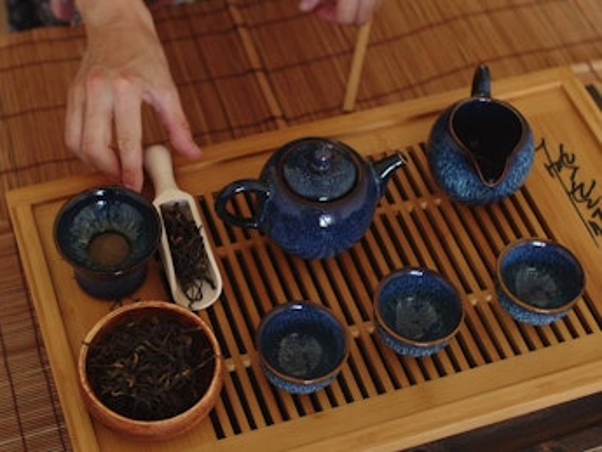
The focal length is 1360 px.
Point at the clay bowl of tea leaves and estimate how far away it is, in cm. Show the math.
Pixel: (150, 370)
Edges: (79, 376), (222, 365)
Size in pixels = √((222 - 79)² + (376 - 365)²) = 143 px
Actual size ≈ 11.3 cm
Depth = focal length · actual size / size in pixels = 1360 · 11.3 / 143 = 107.5 cm
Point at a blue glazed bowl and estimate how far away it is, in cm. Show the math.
Pixel: (109, 239)
Edges: (102, 187), (114, 297)
Size in pixels = √((114 - 102)² + (297 - 187)²) = 111 px
Actual size ≈ 9.3 cm
Depth = focal length · actual size / size in pixels = 1360 · 9.3 / 111 = 113.9 cm
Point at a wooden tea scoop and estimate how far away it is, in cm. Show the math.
Pixel: (182, 238)
Edges: (154, 145), (203, 308)
Size in pixels = √((203 - 154)² + (308 - 145)²) = 170 px
Actual size ≈ 14.4 cm
Depth = focal length · actual size / size in pixels = 1360 · 14.4 / 170 = 115.2 cm
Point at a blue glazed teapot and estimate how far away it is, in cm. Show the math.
Pixel: (313, 196)
Edges: (218, 215), (403, 163)
Size in pixels = √((403 - 218)² + (215 - 163)²) = 192 px
Actual size ≈ 15.7 cm
Depth = focal length · actual size / size in pixels = 1360 · 15.7 / 192 = 111.2 cm
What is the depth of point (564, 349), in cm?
111.4
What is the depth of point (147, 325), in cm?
109.0
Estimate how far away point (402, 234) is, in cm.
119.1
